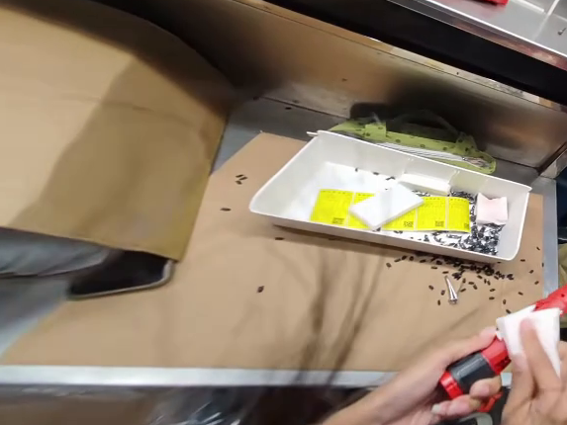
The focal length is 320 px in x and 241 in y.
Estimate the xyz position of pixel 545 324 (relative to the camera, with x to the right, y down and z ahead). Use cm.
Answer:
(17.8, 13.8, 23.9)

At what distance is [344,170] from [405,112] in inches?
7.27

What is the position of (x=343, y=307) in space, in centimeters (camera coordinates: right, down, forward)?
(5.9, 17.7, 54.1)

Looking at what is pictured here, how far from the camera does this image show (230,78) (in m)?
0.81

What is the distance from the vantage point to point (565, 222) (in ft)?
3.64

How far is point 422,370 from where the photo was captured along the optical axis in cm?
26.9

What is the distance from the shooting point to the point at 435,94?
592 mm

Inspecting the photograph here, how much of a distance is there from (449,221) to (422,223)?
48mm

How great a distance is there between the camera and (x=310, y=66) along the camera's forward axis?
67.6 centimetres

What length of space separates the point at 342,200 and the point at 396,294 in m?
0.23

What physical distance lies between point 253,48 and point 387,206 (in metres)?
0.42

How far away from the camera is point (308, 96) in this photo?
2.494 feet

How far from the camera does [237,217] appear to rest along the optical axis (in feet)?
2.14

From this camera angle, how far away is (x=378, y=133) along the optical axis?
577mm

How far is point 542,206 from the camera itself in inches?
23.04

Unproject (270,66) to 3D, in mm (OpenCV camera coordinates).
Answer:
(-46, -340, 728)
